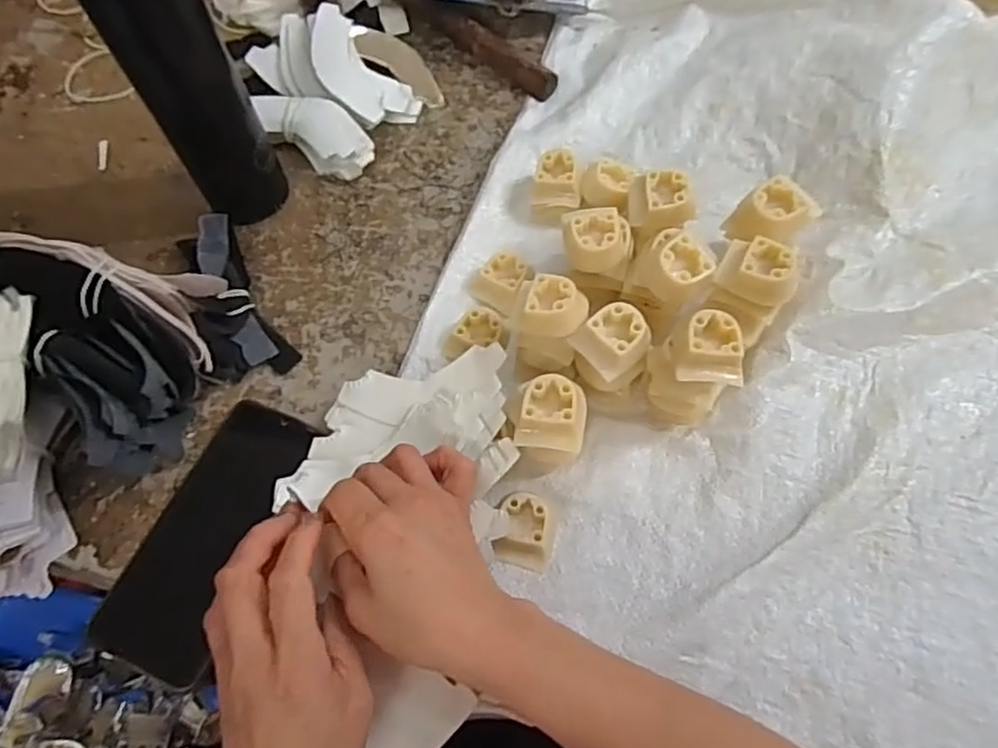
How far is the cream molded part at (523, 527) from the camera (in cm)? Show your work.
Edge pixels: (524, 492), (524, 569)
Real size ~ 4.6 cm
Size in the image = 569 - 492 = 77 px
Focal length ~ 640 px
Depth = focal length * real size / size in the image = 640 * 4.6 / 77 = 38.2 cm
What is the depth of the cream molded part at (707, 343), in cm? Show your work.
Edge pixels: (707, 309), (707, 382)
Real size ~ 4.2 cm
Size in the image = 382 - 309 = 73 px
Depth = focal length * real size / size in the image = 640 * 4.2 / 73 = 36.8 cm
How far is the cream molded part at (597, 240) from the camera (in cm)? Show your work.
Edge pixels: (563, 239), (632, 240)
Real size ~ 4.7 cm
Size in the image = sqrt((632 - 563)**2 + (240 - 239)**2) = 69 px
Depth = focal length * real size / size in the image = 640 * 4.7 / 69 = 43.6 cm
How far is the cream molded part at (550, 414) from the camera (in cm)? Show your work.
Edge pixels: (556, 373), (545, 449)
Real size ~ 4.4 cm
Size in the image = sqrt((556 - 545)**2 + (449 - 373)**2) = 77 px
Depth = focal length * real size / size in the image = 640 * 4.4 / 77 = 36.6 cm
